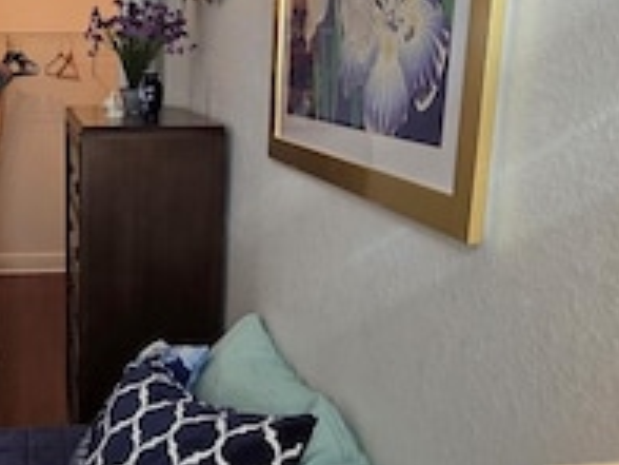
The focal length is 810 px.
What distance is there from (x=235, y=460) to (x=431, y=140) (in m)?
0.60

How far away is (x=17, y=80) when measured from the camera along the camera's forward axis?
189 inches

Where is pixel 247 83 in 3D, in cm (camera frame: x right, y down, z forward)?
(-17, -38, 210)

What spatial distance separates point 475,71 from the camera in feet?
3.61

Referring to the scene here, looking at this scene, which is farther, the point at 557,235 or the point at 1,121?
the point at 1,121

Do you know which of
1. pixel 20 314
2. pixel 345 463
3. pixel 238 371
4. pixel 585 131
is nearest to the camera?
pixel 585 131

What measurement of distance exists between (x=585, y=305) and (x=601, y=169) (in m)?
0.15

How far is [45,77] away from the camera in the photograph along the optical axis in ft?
16.0

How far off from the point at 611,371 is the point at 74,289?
1.81 m

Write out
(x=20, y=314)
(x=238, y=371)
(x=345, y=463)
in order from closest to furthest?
(x=345, y=463)
(x=238, y=371)
(x=20, y=314)

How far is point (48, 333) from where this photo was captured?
4.01m

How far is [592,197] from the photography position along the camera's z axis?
965 millimetres

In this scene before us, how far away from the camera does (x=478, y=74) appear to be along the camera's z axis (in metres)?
1.09

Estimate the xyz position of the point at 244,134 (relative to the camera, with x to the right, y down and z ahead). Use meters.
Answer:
(-0.19, -0.25, 2.13)

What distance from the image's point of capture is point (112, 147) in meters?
2.13

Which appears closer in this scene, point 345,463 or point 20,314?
point 345,463

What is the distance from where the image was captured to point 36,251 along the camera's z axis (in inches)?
202

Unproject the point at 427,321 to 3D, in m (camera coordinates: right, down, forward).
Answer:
(0.15, 0.13, 1.29)

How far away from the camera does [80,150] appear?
7.05 ft

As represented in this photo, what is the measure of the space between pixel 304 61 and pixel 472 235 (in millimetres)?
660

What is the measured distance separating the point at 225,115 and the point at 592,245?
4.85 feet

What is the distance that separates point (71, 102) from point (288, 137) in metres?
3.54
